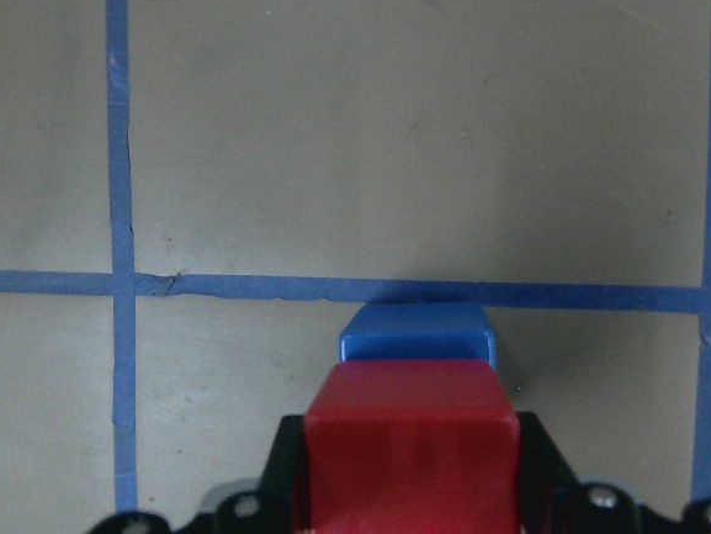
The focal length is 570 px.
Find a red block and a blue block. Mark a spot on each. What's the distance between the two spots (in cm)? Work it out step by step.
Red block: at (413, 435), depth ≈ 14.0 cm
Blue block: at (418, 332), depth ≈ 18.3 cm
Gap in the image plane ≈ 1.9 cm
Depth gap = 18.3 − 14.0 = 4.3 cm
Distance = √(gap in the image plane² + depth gap²) = √(1.9² + 4.3²) = 4.7 cm
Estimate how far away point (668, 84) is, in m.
0.21
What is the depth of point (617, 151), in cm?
21.8
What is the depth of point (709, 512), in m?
0.10
